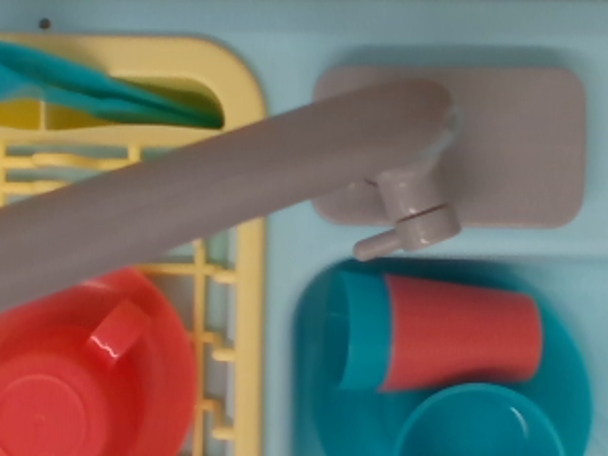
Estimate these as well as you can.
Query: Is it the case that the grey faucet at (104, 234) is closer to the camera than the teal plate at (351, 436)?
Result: yes
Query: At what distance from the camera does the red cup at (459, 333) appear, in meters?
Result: 0.414 m
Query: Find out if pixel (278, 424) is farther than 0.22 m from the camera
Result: yes
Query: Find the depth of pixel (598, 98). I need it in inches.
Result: 15.4 in
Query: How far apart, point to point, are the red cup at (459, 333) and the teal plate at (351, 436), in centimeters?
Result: 5.9 cm
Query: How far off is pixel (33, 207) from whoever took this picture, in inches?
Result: 8.5 in
